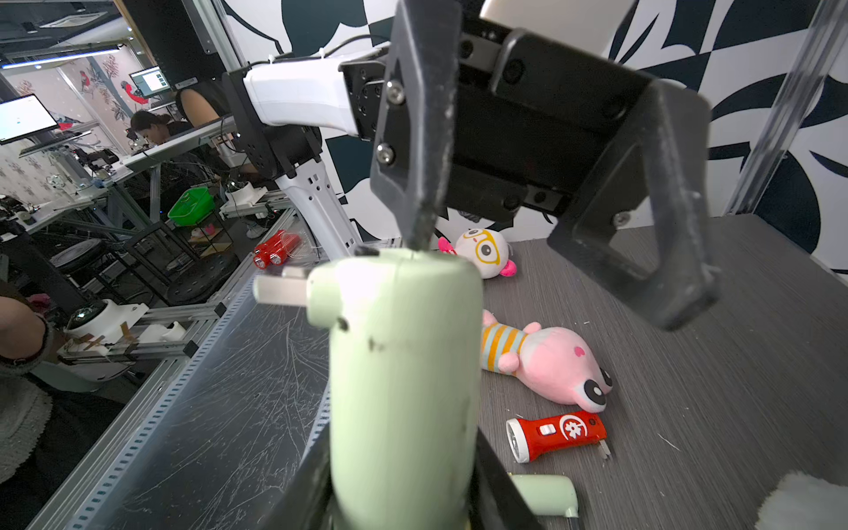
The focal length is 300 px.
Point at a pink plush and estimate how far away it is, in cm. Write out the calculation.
Location: (549, 357)
Edge pixels: (535, 391), (554, 327)
Apparent size = sqrt((554 - 535)^2 + (391 - 327)^2) = 67 px
Real size ≈ 8.8 cm
Distance = focal length * real size / apparent size = 300 * 8.8 / 67 = 39.4 cm
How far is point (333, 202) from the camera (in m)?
0.465
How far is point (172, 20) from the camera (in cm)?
67.5
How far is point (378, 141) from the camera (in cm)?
12.1
